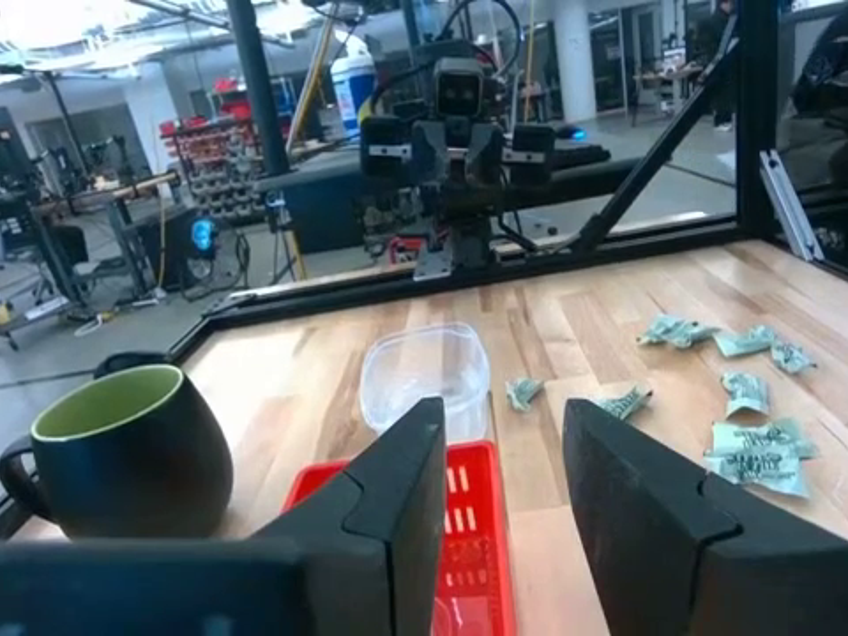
Could the gripper sweep through the whole right half of the photo and hit the dark green cup?
Answer: no
If air were blown at the dark green cup from the photo's middle outward, which way would the dark green cup be pushed, left or right?
Answer: left
